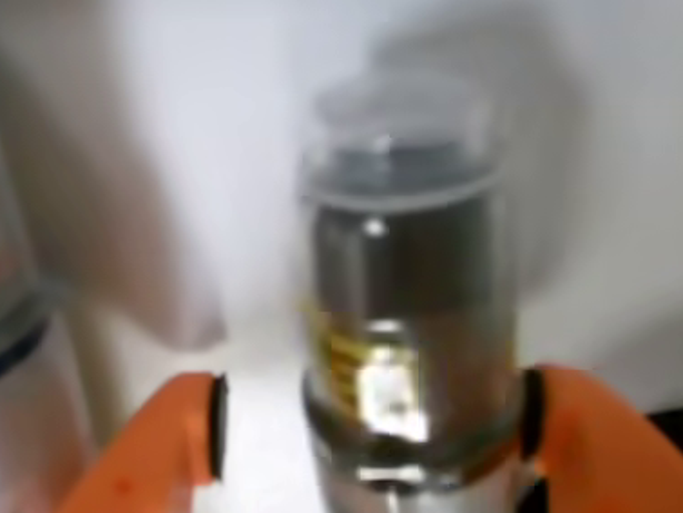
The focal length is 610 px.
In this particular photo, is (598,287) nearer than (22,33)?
No

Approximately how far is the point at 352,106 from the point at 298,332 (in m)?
0.027

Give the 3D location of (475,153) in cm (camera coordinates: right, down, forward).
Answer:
(1.4, -1.1, 6.6)

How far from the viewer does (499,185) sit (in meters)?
0.068

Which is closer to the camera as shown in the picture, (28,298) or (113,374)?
(28,298)

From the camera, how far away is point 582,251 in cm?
7.5

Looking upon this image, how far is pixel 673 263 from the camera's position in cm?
7.8

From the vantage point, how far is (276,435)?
0.078 meters

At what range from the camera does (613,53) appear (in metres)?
0.064

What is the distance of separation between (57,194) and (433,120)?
0.038 metres

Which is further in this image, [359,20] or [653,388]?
[653,388]

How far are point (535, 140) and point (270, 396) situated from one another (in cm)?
4.2

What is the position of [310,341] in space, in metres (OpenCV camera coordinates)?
(-0.004, 0.010, 0.070)

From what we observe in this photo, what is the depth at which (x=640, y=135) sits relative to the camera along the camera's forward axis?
0.227 ft

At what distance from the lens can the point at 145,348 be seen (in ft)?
0.226

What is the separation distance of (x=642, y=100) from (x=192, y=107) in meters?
0.047

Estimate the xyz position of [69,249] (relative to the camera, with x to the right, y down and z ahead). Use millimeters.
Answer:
(-28, -1, 62)

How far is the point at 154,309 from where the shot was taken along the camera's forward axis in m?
0.067

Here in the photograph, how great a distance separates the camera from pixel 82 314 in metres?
0.065
